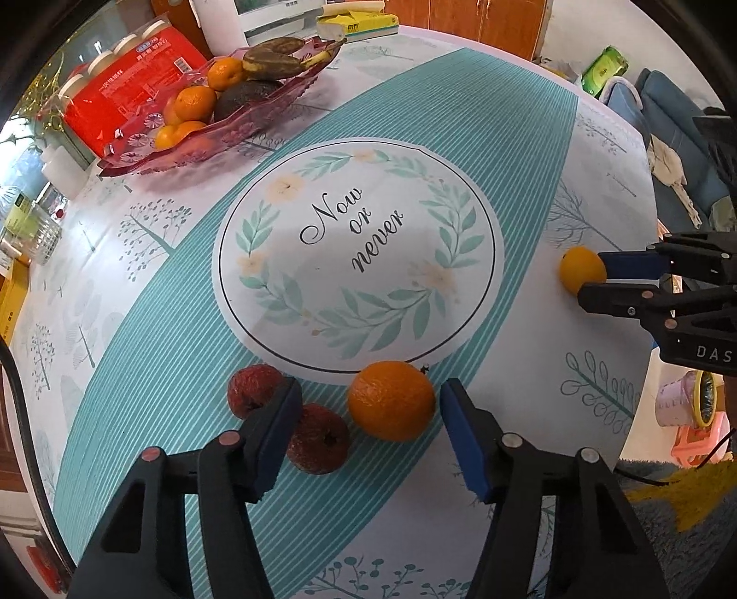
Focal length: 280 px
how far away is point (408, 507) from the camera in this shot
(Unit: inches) Approx. 4.8 inches.
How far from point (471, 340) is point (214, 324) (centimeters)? Approx. 15.7 centimeters.
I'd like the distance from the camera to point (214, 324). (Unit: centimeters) Approx. 16.4 centimeters.
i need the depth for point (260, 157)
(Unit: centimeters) Approx. 21.9 centimeters.
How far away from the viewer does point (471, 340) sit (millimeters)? Approx. 152 millimeters.
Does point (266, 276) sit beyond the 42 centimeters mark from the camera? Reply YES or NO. NO.
